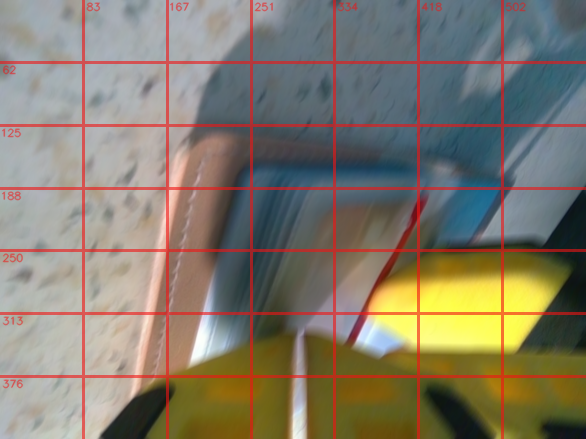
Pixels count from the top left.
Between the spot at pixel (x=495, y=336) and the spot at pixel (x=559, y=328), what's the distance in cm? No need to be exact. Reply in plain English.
Straight line: 2 cm.
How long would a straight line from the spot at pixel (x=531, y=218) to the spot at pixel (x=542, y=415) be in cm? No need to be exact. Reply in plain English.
About 32 cm, straight-line.
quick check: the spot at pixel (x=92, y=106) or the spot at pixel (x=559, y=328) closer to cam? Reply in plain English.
Closer: the spot at pixel (x=92, y=106)
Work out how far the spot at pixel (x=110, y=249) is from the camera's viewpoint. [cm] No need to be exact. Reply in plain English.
The camera is 6 cm from the spot at pixel (x=110, y=249).
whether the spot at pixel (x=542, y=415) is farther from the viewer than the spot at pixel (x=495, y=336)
no
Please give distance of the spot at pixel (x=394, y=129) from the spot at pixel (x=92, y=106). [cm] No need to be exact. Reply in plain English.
approx 8 cm
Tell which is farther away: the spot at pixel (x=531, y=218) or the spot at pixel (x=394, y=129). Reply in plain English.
It's the spot at pixel (x=531, y=218).
